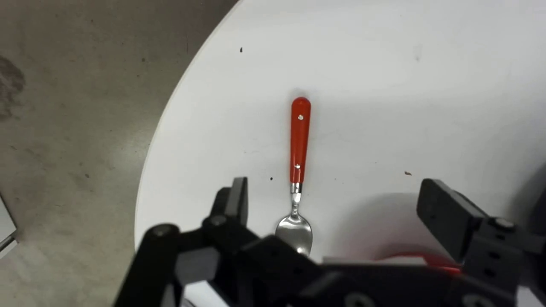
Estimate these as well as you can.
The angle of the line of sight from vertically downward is 26°.
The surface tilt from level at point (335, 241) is 0°.
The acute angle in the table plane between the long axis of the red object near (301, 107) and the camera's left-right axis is 89°.
